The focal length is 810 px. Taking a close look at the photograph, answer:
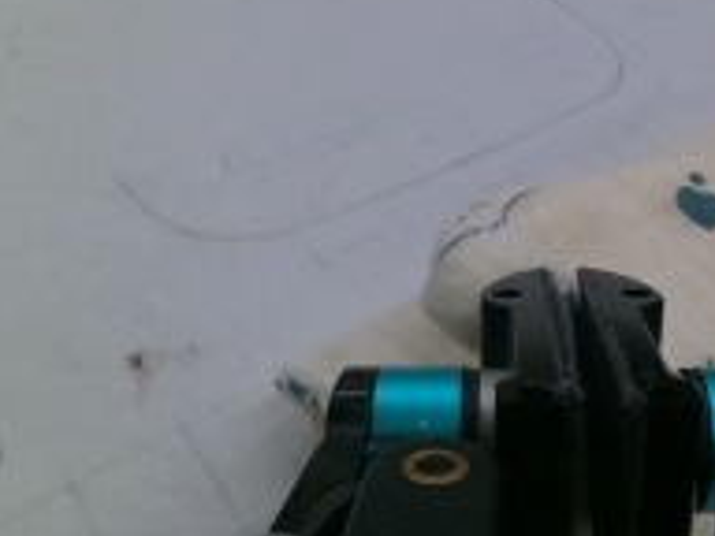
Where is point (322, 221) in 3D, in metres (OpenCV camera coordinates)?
(-0.007, -0.010, 0.186)

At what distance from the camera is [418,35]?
0.240 meters

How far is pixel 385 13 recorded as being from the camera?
0.814 ft

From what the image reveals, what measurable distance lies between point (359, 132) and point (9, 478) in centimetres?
11.1

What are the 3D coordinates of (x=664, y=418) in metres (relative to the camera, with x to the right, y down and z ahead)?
(0.029, 0.014, 0.072)

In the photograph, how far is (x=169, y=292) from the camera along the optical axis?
171mm

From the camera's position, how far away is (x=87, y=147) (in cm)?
20.4

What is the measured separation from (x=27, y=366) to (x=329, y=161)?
0.264ft

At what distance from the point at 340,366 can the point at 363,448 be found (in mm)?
73

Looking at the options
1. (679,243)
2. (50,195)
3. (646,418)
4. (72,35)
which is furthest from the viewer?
(72,35)

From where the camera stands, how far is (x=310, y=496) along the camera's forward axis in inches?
2.95

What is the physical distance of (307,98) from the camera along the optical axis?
217 millimetres

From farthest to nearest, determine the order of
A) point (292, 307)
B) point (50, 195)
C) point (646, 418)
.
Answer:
point (50, 195)
point (292, 307)
point (646, 418)

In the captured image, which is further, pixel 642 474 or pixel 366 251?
pixel 366 251

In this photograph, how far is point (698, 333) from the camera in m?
0.123

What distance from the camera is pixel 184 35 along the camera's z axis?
0.237m

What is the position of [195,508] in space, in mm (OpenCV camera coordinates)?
(-26, 40, 138)

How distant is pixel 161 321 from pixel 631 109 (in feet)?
0.442

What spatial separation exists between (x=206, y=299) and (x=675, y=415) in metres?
0.114

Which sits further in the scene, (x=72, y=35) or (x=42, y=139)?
(x=72, y=35)

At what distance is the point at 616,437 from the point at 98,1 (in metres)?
0.219

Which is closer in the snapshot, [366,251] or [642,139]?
[366,251]

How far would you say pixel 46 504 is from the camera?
0.140 meters
